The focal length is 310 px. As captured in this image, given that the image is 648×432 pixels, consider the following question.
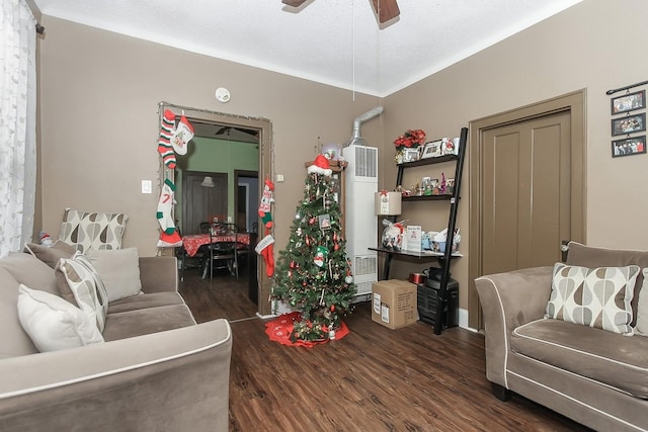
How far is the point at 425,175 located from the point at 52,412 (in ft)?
11.8

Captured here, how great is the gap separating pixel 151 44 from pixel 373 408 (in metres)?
3.60

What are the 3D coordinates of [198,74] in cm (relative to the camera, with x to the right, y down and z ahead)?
(-129, -146, 321)

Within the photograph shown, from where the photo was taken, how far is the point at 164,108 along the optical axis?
3.05 meters

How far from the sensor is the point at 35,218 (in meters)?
2.50

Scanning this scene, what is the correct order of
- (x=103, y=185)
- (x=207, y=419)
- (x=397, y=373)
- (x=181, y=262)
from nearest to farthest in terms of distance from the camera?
(x=207, y=419) → (x=397, y=373) → (x=103, y=185) → (x=181, y=262)

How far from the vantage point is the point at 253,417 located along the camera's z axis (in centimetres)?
182

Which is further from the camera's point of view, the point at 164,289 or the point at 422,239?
the point at 422,239

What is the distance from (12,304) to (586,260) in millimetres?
3048

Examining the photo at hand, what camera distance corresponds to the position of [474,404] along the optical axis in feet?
6.33

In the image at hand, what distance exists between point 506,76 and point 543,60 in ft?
1.00

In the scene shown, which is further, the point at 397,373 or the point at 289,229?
the point at 289,229

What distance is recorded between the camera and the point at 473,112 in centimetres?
318

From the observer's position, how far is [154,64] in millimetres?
3014

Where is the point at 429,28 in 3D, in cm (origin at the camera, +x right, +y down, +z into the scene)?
(97, -173, 288)

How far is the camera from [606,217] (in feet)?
7.48

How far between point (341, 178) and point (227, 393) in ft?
9.68

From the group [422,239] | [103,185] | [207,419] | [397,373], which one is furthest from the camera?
[422,239]

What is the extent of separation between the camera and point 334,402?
1.96 m

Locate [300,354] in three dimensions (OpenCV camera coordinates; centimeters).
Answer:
(-20, 117, 263)

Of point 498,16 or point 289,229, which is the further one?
point 289,229

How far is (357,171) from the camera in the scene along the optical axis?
12.6ft

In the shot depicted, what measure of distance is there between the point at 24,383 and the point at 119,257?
70.7 inches
